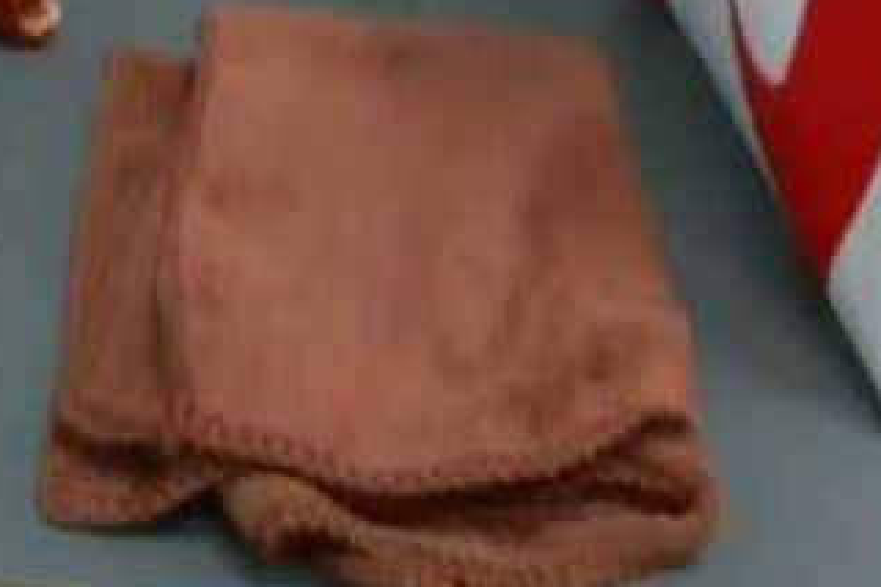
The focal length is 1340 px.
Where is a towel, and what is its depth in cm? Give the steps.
Location: (370, 312)
Edge pixels: (72, 264), (688, 351)
Size in pixels = √((688 - 72)² + (351 - 264)²) = 622 px
True size ≈ 16.0 cm
Distance = focal length × true size / size in pixels = 1340 × 16.0 / 622 = 34.5 cm
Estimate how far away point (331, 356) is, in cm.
31.4
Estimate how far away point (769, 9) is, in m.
0.410
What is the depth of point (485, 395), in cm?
31.3
